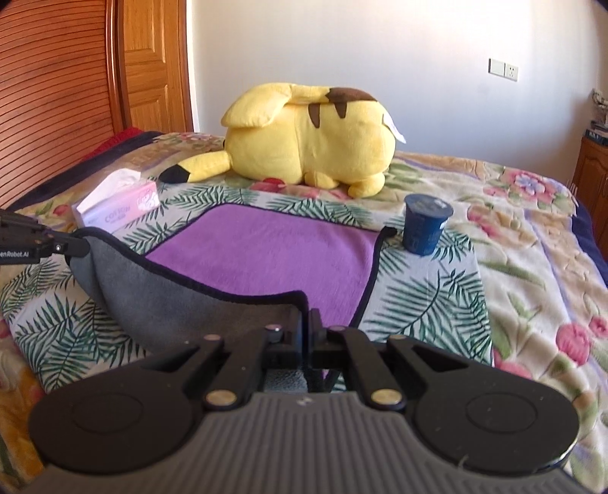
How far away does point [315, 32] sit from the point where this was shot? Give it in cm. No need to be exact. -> 118
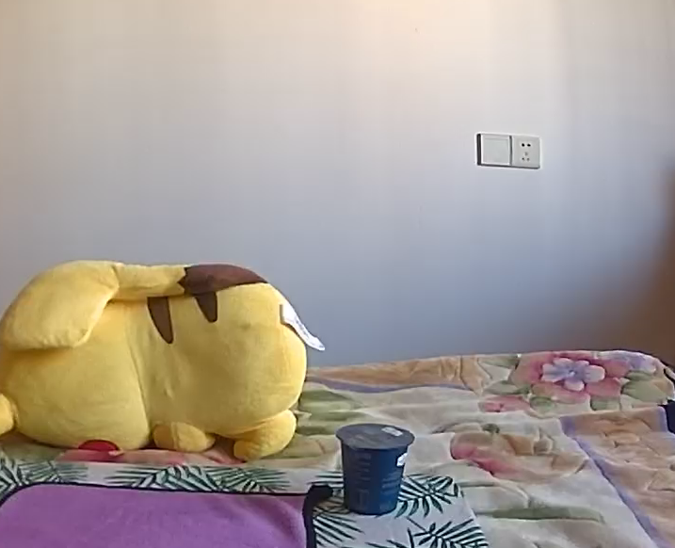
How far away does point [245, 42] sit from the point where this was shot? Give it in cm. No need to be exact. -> 172
